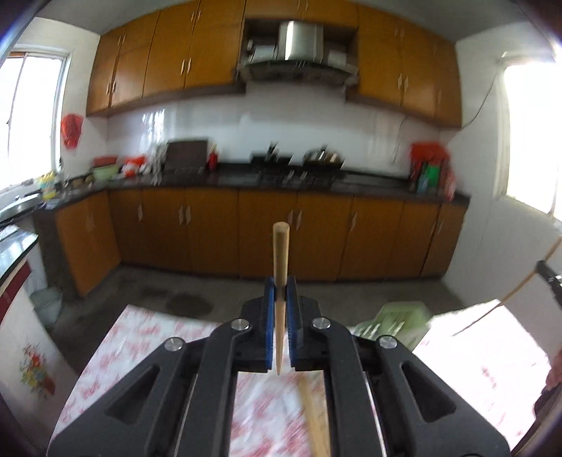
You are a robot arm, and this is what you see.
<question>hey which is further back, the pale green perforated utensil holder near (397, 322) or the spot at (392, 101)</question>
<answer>the spot at (392, 101)</answer>
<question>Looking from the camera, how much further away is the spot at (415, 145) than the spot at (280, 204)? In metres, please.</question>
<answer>0.28 meters</answer>
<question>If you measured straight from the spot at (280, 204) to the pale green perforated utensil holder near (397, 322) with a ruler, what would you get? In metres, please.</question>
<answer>1.13 meters</answer>
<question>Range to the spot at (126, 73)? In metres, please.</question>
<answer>1.14 meters</answer>
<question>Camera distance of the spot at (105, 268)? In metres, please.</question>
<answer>1.33 meters</answer>
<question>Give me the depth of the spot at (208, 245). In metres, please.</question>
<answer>1.50 meters</answer>
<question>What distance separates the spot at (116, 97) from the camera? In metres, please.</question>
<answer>1.22 meters</answer>
